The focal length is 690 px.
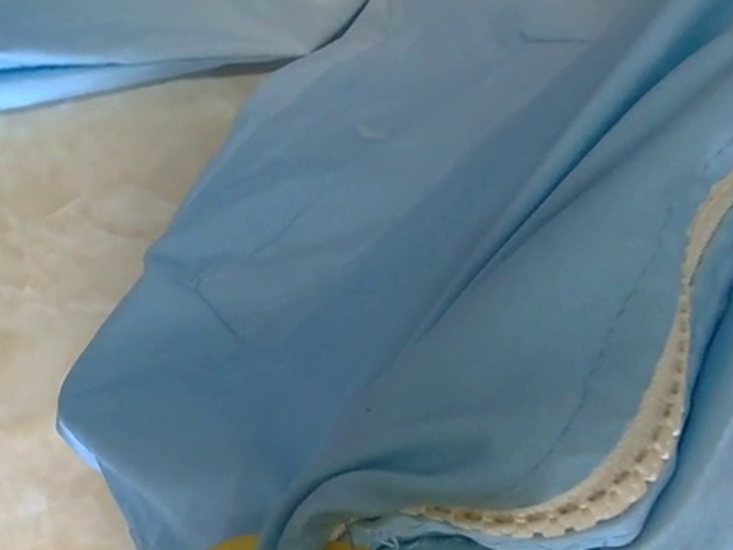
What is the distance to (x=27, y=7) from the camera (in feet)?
1.21

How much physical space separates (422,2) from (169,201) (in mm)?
176

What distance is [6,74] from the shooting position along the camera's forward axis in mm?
373

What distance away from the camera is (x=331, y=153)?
35.6 centimetres

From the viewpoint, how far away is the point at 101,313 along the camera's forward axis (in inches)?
14.64

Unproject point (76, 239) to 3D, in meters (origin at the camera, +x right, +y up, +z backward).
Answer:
(-0.163, 0.020, -0.376)

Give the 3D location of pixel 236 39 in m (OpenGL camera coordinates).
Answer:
(-0.074, 0.132, -0.392)

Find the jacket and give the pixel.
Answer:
(440,220)

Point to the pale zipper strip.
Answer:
(665, 431)

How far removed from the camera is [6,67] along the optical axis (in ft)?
1.21

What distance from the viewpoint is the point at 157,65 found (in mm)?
394

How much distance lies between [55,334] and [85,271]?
3.9cm

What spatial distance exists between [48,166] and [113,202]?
43 millimetres

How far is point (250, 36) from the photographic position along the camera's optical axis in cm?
39.4

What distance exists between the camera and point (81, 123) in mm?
387

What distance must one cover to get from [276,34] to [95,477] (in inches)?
10.48
